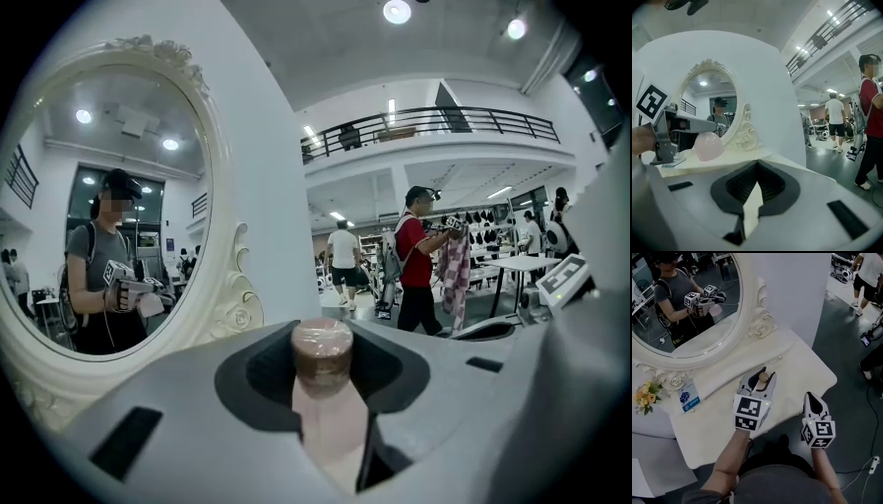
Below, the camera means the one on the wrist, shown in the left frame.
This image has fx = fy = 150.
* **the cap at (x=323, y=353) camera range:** 3.0 inches
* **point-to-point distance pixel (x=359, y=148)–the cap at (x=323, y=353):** 115.3 inches
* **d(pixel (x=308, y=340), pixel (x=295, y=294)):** 20.5 inches
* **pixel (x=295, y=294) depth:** 22.9 inches
